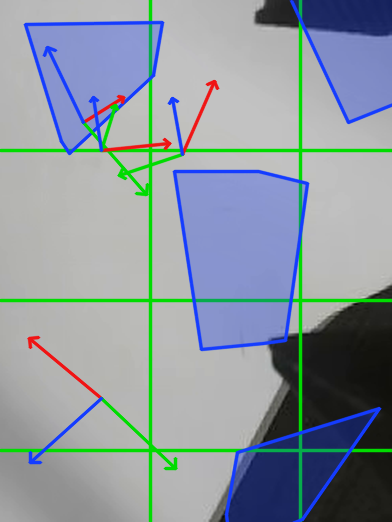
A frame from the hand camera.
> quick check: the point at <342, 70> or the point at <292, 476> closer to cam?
The point at <342, 70>
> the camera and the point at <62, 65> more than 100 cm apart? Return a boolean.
False
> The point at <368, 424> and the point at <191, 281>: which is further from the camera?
The point at <191, 281>
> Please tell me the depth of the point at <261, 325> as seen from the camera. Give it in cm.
37.4 cm
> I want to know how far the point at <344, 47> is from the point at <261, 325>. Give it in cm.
13.4 cm
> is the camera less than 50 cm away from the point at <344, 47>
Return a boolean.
True
